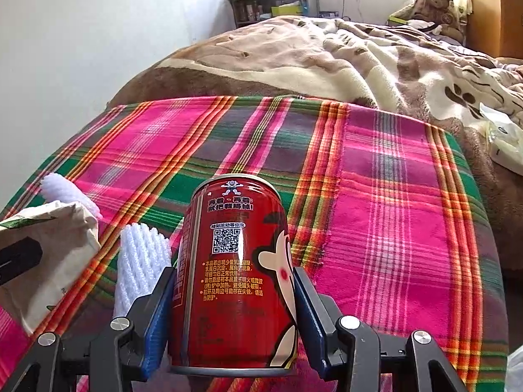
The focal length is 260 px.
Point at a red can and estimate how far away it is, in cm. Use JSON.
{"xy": [233, 301], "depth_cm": 7.9}
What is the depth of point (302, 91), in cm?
44.4
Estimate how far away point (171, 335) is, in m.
0.082
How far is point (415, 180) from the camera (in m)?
0.175
